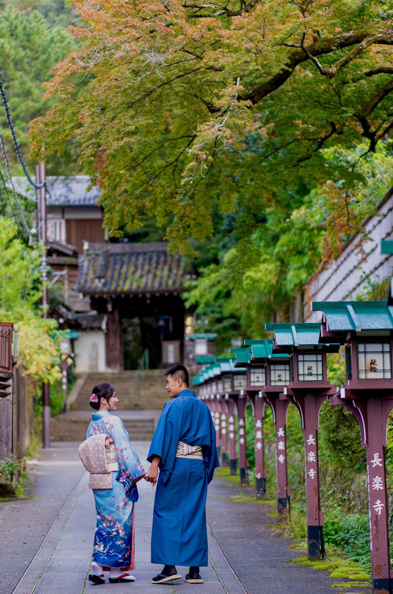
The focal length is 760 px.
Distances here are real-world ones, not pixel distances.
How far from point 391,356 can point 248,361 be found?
689cm

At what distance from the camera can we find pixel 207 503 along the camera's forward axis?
1219 cm

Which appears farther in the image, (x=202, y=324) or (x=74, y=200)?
(x=74, y=200)

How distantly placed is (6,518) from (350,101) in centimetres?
779

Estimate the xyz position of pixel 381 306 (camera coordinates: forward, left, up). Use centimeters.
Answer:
(580, -141, -8)

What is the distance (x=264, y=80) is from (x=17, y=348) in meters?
9.24

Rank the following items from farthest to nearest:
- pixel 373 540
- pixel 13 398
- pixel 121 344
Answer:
pixel 121 344
pixel 13 398
pixel 373 540

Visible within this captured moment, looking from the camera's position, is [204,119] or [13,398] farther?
[13,398]

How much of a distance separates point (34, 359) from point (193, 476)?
13.2 m

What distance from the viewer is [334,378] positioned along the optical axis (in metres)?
10.6

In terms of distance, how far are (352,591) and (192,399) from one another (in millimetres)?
2095

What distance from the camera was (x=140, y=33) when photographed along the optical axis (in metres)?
10.7

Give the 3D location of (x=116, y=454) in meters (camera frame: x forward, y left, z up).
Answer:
(6.97, 0.73, -1.45)

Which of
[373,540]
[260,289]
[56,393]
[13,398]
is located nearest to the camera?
[373,540]

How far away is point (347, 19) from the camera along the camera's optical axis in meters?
11.0

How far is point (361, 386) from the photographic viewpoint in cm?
569

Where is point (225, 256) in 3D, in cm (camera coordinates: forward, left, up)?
(2481, -96, 131)

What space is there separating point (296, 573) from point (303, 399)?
181cm

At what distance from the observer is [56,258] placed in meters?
40.4

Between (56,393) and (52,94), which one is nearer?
(52,94)

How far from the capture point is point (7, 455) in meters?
13.9

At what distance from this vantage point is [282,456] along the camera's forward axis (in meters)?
10.0

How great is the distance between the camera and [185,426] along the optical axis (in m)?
6.75
